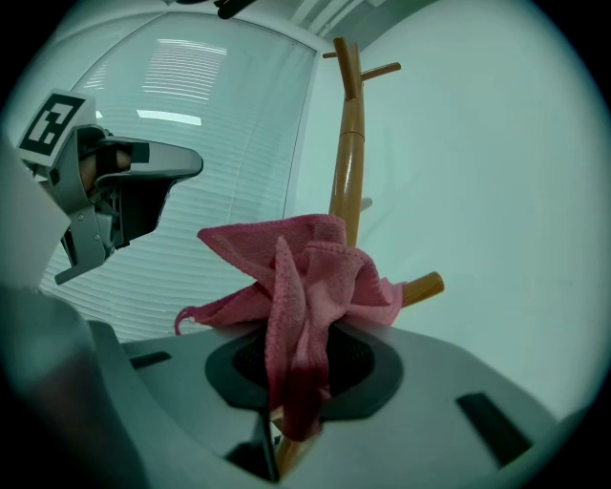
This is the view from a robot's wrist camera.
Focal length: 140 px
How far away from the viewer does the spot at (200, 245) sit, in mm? roughly 340 millimeters
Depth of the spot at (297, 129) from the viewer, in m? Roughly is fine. roughly 0.43 meters
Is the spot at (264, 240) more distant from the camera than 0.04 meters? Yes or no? yes
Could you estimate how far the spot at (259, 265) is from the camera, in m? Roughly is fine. roughly 0.10 meters
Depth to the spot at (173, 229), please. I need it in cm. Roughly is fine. roughly 30 centimeters
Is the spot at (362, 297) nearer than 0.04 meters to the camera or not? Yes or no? no
